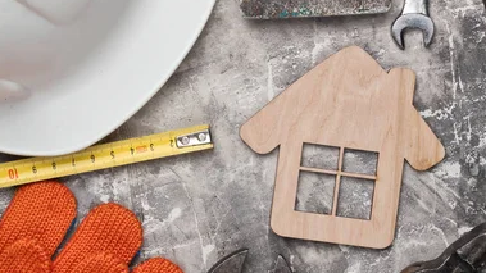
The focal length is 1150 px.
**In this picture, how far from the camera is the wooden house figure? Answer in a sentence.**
From the lens, the wooden house figure is about 0.591 metres away.

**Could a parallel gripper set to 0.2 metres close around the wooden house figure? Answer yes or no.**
yes

